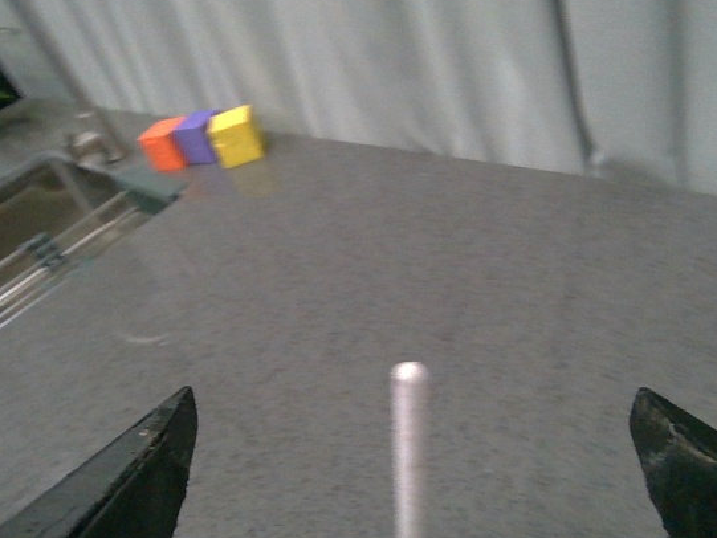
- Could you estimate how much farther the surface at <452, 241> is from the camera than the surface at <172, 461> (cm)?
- about 40.6 centimetres
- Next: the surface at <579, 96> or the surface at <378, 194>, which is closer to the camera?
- the surface at <579, 96>
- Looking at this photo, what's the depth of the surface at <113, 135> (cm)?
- about 94.8 centimetres
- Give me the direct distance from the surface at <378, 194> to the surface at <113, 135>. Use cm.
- about 60.5 centimetres
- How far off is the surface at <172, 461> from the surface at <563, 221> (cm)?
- about 44.4 centimetres
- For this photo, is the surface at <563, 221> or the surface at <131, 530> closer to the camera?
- the surface at <131, 530>
